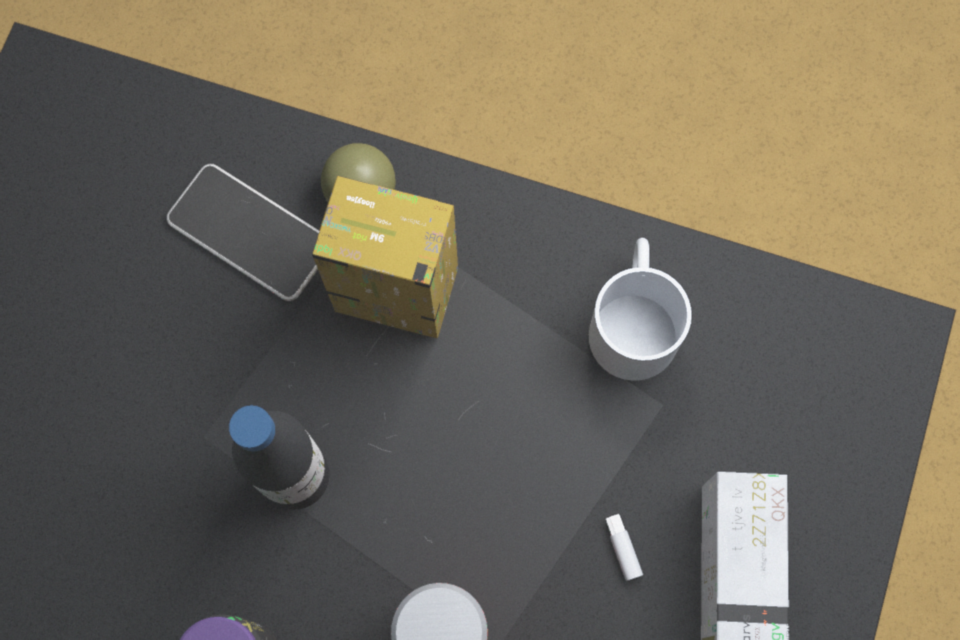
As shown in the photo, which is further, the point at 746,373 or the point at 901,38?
the point at 901,38

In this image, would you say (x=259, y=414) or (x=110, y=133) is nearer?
(x=259, y=414)

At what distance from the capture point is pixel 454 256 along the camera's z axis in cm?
117.8

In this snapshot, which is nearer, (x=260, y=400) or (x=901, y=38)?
(x=260, y=400)

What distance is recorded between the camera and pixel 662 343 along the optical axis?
3.974 feet

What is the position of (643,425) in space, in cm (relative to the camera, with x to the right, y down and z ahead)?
(14.4, 9.3, 119.6)

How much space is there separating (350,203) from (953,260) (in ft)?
4.739

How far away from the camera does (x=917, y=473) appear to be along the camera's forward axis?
213.1 cm

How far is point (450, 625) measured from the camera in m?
1.045

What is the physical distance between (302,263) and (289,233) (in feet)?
0.103

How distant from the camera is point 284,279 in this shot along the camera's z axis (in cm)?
122.5

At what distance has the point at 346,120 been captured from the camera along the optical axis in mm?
2293

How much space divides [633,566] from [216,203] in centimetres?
49.6

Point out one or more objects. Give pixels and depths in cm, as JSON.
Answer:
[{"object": "bottle", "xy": [278, 457], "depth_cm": 101.6}, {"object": "phone", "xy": [247, 231], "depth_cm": 123.7}]

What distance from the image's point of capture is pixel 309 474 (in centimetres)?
108.3

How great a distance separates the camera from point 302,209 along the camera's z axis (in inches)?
49.26

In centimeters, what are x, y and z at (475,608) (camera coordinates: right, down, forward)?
(-0.3, 22.2, 104.8)

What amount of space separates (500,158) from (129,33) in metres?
0.677
